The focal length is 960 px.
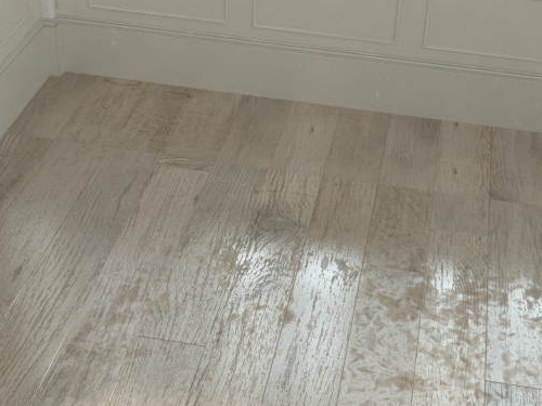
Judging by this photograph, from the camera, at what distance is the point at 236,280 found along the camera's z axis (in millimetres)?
2305

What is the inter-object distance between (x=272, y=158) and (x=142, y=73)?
1.87 feet

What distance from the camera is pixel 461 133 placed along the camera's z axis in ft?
9.26

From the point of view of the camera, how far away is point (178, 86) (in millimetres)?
2995

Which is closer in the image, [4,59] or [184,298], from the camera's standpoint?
[184,298]

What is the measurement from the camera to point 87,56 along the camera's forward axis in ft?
9.83

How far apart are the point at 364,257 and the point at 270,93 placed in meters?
0.77

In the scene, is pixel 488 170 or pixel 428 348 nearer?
pixel 428 348

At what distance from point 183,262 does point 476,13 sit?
1078mm

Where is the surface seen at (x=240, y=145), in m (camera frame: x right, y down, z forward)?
(-0.09, -0.16, 2.75)

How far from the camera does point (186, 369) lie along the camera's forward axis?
209 centimetres

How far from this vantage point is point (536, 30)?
2.64 meters

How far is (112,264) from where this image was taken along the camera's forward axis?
2.34m

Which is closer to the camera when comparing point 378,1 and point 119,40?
point 378,1

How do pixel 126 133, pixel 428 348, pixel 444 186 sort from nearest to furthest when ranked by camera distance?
pixel 428 348, pixel 444 186, pixel 126 133

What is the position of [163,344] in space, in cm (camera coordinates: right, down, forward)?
(-23, 31, 214)

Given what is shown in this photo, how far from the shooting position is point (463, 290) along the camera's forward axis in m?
2.29

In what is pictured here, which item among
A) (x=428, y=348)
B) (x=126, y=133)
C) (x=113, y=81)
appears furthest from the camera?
(x=113, y=81)

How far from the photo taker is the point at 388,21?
2719 millimetres

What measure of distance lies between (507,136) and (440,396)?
104 centimetres

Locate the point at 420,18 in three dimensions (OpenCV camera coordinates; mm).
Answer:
(424, -524, 2692)

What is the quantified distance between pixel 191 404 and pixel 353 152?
993 mm

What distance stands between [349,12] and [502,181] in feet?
2.13
